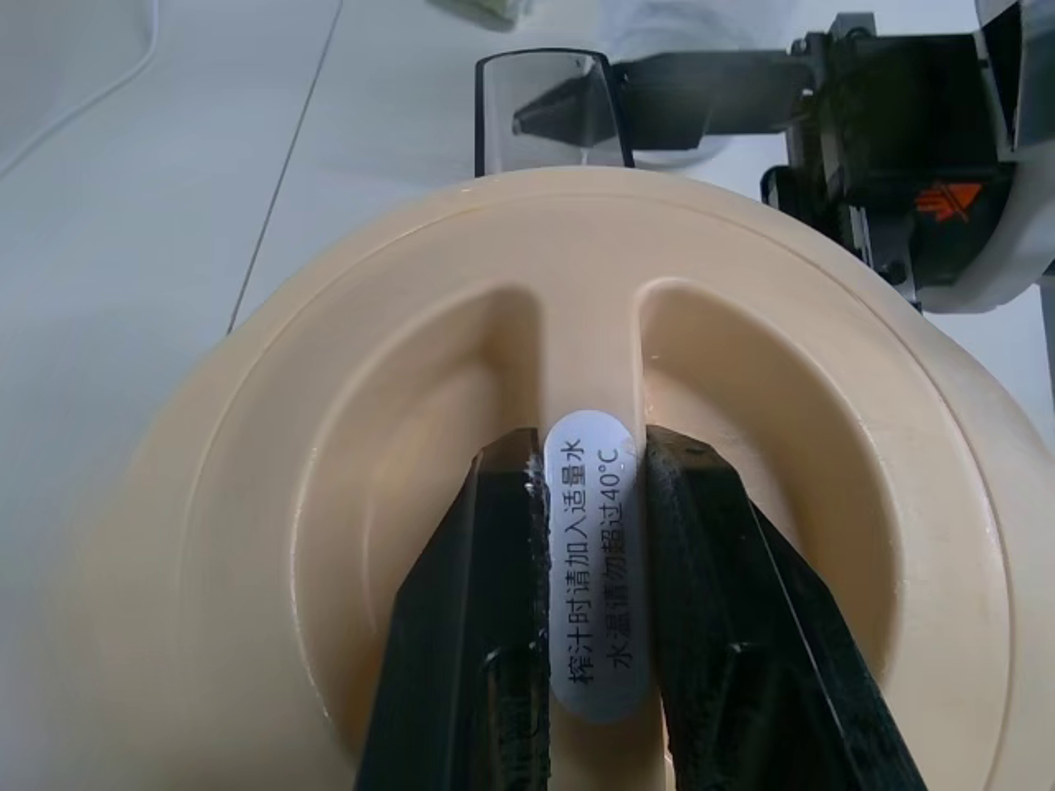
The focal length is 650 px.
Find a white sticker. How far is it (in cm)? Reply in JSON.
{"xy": [589, 571], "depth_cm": 8.4}
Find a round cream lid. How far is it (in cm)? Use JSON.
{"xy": [330, 542], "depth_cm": 9.8}
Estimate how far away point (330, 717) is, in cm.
8.2
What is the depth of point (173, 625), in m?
0.086
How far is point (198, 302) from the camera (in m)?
0.297
